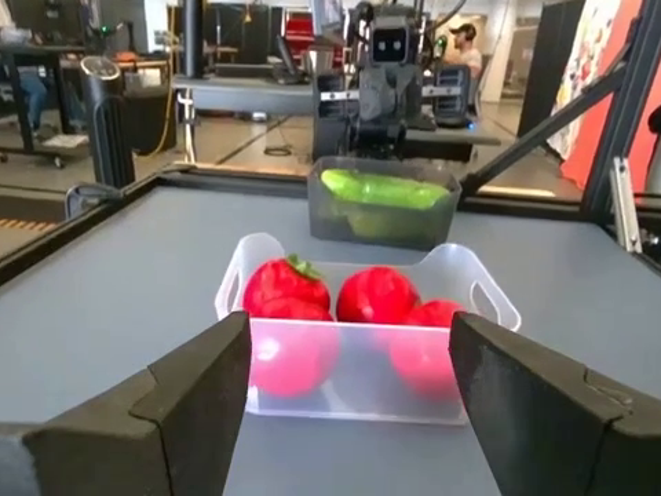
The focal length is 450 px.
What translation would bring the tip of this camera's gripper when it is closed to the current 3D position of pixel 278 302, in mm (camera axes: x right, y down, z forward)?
(-43, 18, 206)

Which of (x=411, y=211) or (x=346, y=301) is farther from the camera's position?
(x=411, y=211)

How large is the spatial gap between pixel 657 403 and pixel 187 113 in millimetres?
1205

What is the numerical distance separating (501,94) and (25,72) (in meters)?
5.059

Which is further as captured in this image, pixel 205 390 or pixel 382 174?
pixel 382 174

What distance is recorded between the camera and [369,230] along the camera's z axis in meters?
0.580

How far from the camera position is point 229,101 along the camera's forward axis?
3.547 feet

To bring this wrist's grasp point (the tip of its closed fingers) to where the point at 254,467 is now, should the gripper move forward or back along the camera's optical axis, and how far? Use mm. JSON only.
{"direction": "forward", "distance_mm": 163}

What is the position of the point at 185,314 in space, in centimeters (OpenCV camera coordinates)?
(-13.8, 6.3, 41.7)

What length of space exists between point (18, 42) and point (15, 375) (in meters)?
5.194

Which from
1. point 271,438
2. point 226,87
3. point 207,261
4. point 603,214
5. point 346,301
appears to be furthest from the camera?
point 226,87

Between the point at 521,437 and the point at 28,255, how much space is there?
0.544 metres

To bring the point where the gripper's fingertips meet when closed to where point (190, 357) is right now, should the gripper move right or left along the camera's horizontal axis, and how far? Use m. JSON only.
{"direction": "left", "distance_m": 0.030}

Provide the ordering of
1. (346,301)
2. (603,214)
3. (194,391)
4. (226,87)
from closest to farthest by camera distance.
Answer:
(194,391)
(346,301)
(603,214)
(226,87)

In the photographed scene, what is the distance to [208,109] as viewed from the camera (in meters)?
1.101

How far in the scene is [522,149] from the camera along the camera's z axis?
2.364 feet

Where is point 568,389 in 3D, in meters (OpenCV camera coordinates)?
(0.036, 0.021, 0.068)

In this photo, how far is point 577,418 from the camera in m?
0.063

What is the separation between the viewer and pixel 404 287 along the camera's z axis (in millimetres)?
354

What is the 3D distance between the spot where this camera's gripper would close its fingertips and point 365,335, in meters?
0.169

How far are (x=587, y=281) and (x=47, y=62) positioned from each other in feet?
16.947

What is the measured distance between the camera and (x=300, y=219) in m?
0.657

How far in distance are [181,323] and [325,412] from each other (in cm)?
17.1

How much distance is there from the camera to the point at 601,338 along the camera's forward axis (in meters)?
0.426

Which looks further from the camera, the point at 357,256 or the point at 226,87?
the point at 226,87

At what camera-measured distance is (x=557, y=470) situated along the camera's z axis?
6.8 centimetres

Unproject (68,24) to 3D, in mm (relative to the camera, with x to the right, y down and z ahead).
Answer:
(-2697, -2299, 4445)
